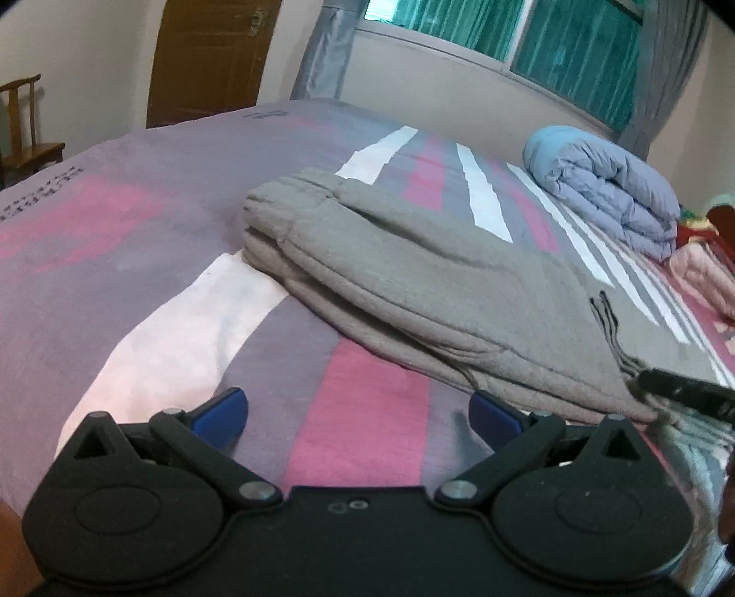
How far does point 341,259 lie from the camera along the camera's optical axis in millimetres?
196

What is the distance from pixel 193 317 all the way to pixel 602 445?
0.182m

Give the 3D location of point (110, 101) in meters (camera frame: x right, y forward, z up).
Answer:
(-1.403, 1.266, 1.165)

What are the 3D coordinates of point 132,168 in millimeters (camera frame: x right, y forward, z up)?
(-243, 285, 150)

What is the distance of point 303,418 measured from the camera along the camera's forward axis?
0.470 ft

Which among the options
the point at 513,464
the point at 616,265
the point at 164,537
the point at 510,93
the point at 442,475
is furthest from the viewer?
the point at 510,93

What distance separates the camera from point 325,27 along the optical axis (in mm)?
1143

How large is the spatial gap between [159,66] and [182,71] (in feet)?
0.653

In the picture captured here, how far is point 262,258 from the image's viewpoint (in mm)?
213

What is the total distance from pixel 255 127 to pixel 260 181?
0.271 metres

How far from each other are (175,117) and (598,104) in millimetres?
2355

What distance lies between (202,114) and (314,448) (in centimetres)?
199.2

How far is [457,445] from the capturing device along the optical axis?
0.492ft

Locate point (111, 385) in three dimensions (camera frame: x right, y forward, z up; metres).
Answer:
(-0.108, 0.118, -0.033)

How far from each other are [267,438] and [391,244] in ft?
0.547

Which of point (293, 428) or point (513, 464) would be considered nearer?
point (513, 464)

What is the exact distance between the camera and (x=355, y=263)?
198 millimetres

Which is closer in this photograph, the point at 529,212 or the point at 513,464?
the point at 513,464

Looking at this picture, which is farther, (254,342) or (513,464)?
(254,342)

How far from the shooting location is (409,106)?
143.4 centimetres

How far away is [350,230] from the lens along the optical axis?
0.230 metres

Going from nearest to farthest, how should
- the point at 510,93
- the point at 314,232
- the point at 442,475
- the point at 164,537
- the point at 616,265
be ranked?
1. the point at 164,537
2. the point at 442,475
3. the point at 314,232
4. the point at 616,265
5. the point at 510,93

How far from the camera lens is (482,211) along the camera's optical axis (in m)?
0.455
